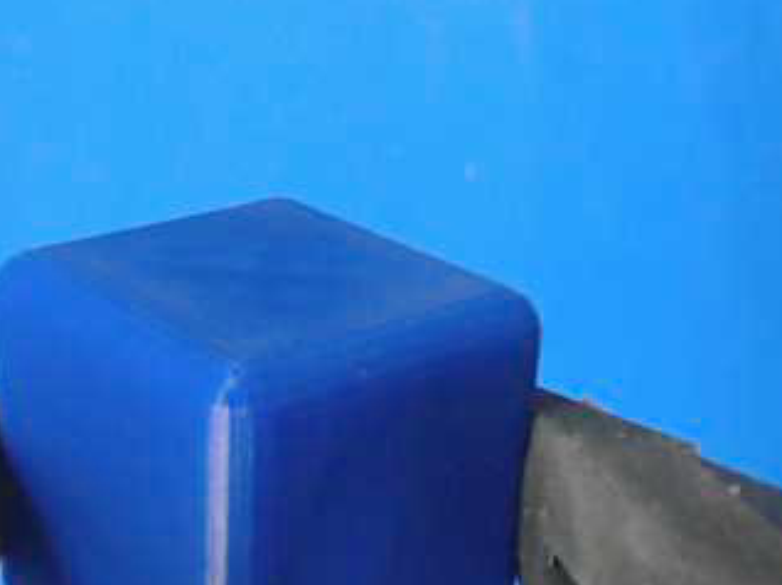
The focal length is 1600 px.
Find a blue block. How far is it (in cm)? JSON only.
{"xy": [264, 406], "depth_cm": 12.3}
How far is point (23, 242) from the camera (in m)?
0.426
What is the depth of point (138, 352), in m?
0.131
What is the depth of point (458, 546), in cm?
14.4
